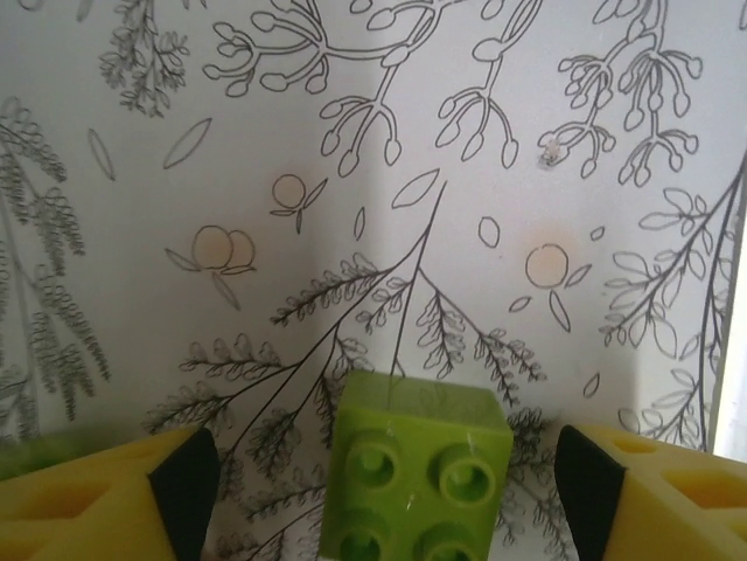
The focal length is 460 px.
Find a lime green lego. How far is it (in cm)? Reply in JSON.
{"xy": [414, 469], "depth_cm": 8.0}
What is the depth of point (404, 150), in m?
0.090
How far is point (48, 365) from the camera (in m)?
0.102
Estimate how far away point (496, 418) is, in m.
0.084
